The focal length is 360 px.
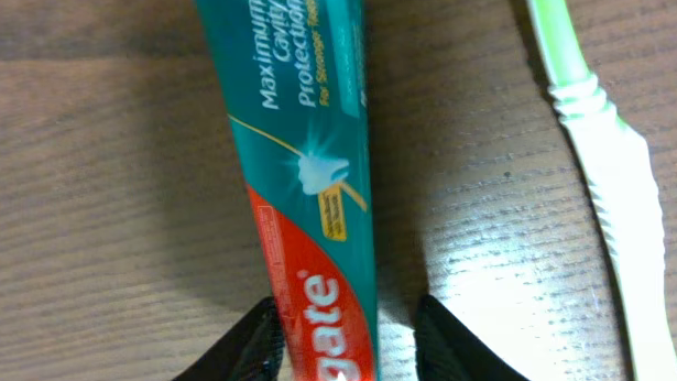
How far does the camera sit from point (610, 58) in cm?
7.3

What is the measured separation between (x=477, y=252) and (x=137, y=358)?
0.105m

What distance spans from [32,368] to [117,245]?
0.058 m

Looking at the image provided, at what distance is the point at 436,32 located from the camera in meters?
0.074

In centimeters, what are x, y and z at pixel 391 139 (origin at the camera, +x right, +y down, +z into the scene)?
(1.2, -1.2, 8.1)

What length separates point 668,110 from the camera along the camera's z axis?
76mm

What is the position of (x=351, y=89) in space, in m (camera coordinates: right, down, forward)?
(0.002, -0.017, 0.061)

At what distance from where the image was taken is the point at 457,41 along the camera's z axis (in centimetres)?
7.4

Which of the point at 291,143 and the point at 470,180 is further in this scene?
the point at 470,180

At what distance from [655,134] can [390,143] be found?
0.058 metres

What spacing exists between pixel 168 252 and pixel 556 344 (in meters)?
0.108

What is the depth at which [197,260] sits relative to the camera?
0.314 feet

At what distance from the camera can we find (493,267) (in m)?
0.091

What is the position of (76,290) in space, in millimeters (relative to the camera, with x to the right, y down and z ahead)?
(-75, 29, 102)

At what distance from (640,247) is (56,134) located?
143mm

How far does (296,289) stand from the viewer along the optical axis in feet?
0.239

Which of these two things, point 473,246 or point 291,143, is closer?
point 291,143

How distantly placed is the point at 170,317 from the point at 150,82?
0.214 ft

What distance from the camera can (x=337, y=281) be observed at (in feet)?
0.236

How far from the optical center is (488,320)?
3.77 inches
